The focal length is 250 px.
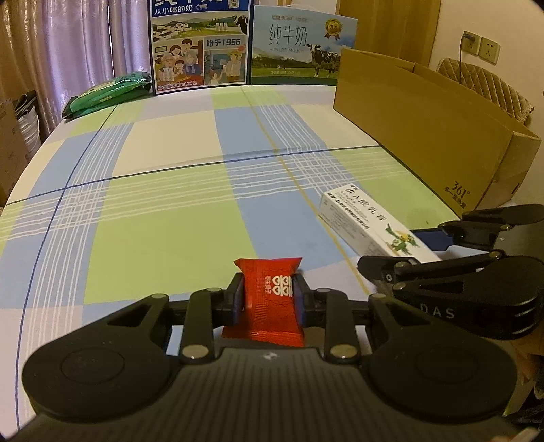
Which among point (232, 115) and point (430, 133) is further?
point (232, 115)

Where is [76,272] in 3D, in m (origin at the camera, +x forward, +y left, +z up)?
(0.165, 0.167, -0.047)

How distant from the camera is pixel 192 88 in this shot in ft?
1.608

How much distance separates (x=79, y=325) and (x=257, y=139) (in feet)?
0.984

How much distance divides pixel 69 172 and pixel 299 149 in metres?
0.319

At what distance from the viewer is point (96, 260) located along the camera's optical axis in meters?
0.176

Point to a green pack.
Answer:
(108, 93)

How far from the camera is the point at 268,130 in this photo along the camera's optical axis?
360 millimetres

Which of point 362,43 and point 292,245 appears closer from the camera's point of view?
point 292,245

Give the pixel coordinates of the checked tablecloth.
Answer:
(163, 217)

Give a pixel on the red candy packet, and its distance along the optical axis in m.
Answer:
[272,299], 0.130 m

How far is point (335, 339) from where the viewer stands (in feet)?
0.216

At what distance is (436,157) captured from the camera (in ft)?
0.857

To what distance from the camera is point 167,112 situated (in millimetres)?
397

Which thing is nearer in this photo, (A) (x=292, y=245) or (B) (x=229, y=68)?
(A) (x=292, y=245)

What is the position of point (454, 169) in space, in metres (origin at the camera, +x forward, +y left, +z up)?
(0.238, -0.212, 0.056)

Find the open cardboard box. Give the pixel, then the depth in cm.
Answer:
[425, 135], 26.8 cm

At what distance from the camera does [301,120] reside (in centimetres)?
39.4

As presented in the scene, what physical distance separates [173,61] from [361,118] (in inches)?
15.51

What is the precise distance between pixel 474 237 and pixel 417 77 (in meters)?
0.219

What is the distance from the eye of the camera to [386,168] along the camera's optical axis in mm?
314
